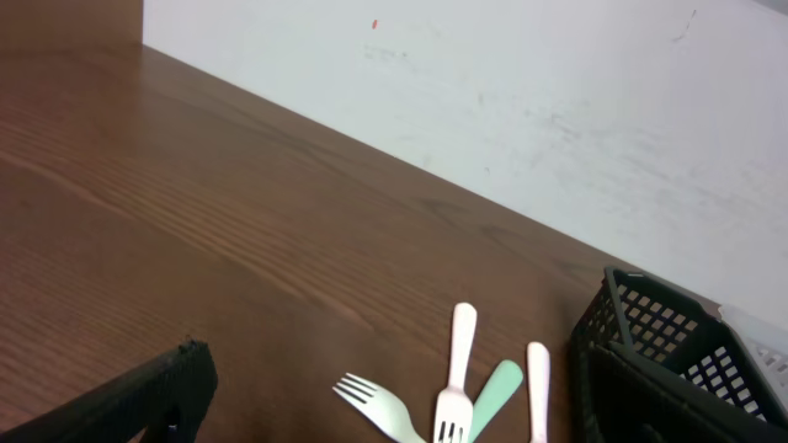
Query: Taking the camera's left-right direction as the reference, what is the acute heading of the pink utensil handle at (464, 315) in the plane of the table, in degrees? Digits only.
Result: 78
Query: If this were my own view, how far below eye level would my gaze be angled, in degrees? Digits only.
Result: 31
